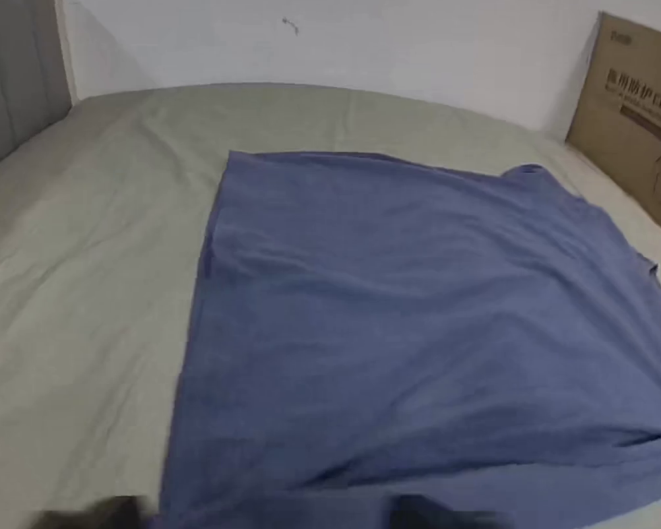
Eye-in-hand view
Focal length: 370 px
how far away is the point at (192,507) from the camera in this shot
about 14.8 cm
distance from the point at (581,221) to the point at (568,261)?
about 18.7 cm
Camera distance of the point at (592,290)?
about 38.4 cm
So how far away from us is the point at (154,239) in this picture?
about 32.8 cm
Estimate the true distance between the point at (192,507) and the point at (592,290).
about 45.8 cm
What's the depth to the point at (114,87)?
about 86.5 cm
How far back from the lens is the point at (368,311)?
about 29.0 cm
